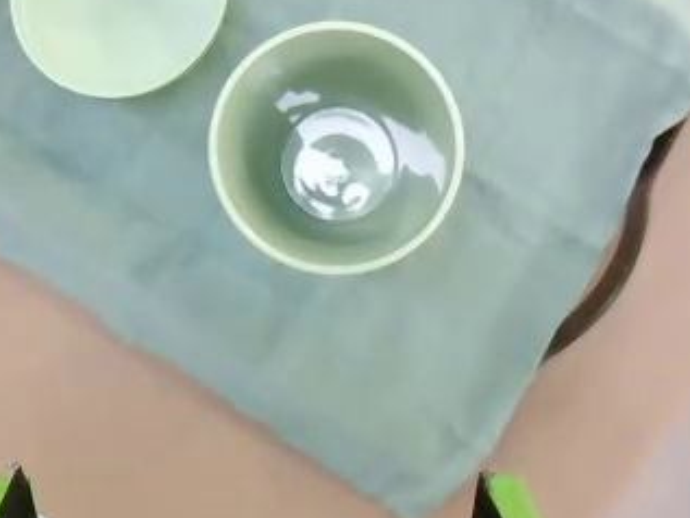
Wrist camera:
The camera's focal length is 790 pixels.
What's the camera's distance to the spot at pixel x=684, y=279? About 43.4 centimeters from the camera.
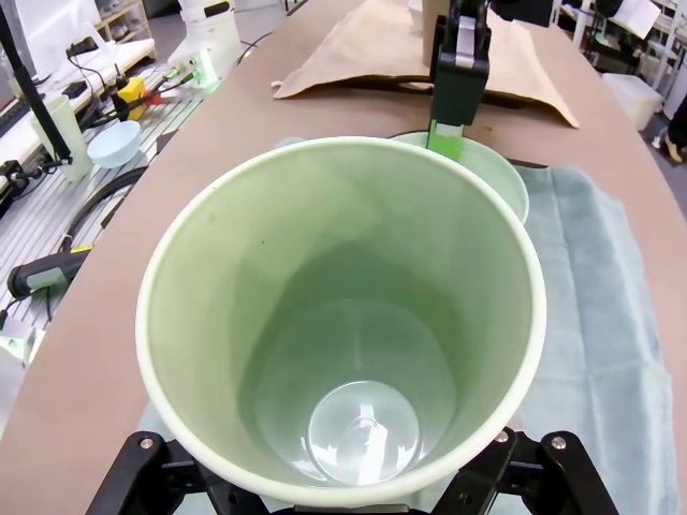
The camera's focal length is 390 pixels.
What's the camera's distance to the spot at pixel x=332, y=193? About 12.1 centimeters from the camera.
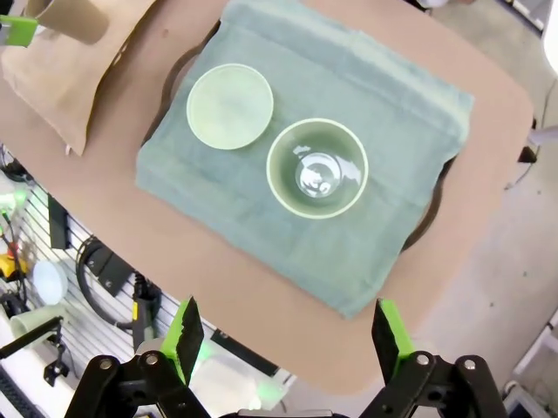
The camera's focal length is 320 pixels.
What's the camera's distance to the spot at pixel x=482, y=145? About 39.2 centimeters from the camera.
